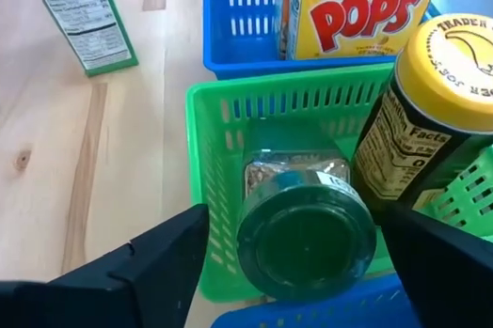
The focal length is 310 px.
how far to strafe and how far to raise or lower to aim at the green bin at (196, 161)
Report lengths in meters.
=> left: 0.047 m / up: 0.009 m
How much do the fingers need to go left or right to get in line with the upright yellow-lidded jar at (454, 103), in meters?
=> right: 0.048 m
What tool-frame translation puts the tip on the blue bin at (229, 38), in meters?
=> left: 0.050 m / up: 0.068 m / forward: 0.191 m
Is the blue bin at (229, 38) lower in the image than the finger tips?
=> nope
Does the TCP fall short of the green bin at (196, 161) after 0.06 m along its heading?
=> nope
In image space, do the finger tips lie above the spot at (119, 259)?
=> yep
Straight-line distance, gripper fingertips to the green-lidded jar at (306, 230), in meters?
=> 0.016 m
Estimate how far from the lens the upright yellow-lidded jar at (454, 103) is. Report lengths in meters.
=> 0.098 m
